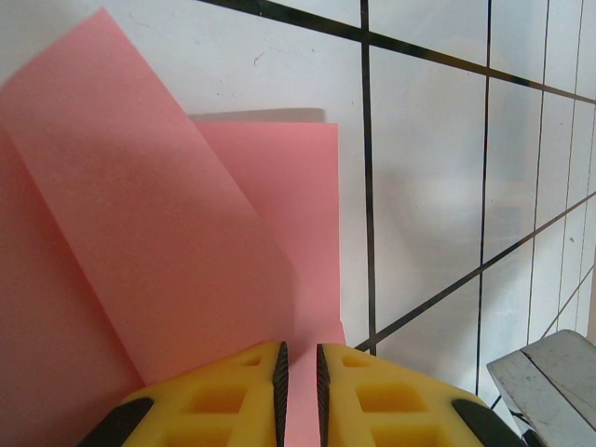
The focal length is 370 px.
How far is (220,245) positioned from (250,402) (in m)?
0.032

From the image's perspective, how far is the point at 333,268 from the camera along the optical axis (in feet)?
0.351

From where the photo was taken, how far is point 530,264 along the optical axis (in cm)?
26.3

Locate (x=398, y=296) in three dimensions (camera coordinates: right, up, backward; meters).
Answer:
(0.038, -0.027, -0.139)

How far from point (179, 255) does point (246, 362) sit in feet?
0.089

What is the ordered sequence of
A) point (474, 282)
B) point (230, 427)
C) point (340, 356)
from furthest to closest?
1. point (474, 282)
2. point (340, 356)
3. point (230, 427)

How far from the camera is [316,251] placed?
10.1 cm

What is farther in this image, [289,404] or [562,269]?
[562,269]

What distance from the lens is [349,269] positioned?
0.383ft

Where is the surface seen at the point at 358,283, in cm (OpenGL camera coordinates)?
(2.0, -1.9, -12.1)

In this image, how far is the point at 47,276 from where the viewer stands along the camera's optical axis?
0.060 meters

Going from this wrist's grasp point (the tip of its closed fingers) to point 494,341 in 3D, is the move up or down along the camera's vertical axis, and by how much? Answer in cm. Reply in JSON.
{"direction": "down", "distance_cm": 3.6}

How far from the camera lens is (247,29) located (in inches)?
3.25

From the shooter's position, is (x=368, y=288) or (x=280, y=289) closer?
(x=280, y=289)

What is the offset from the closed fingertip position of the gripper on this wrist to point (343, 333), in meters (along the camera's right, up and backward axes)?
(0.013, 0.001, -0.021)

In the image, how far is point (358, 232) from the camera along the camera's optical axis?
11.8 centimetres

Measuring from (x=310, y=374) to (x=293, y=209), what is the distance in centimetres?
4.8

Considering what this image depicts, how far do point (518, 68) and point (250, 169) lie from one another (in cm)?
19.9

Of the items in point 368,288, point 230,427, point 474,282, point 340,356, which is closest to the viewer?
point 230,427

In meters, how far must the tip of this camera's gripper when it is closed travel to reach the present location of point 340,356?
0.016

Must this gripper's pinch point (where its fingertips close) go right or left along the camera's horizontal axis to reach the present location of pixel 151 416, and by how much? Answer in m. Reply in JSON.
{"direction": "left", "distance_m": 0.025}

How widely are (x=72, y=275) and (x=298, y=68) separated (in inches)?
2.75

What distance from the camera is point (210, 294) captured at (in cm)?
7.9

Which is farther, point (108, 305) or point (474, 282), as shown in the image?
point (474, 282)

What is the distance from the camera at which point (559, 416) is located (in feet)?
0.247

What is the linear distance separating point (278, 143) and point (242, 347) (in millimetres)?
49

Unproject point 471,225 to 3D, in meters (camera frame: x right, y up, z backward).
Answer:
(0.087, 0.000, -0.182)
